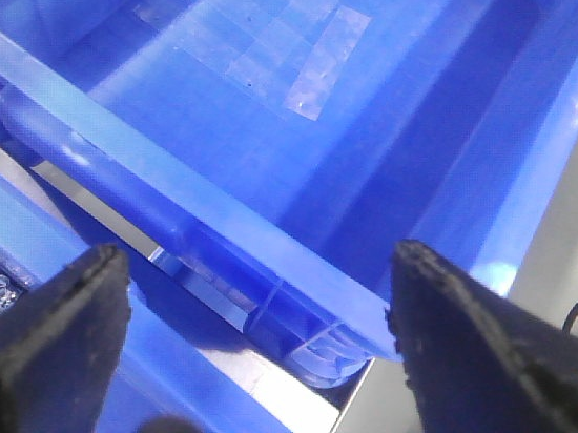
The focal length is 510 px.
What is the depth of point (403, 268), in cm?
10.5
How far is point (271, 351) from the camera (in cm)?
31.5
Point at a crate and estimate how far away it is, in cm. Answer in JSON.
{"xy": [359, 90], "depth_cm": 43.5}
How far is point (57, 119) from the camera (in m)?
0.220
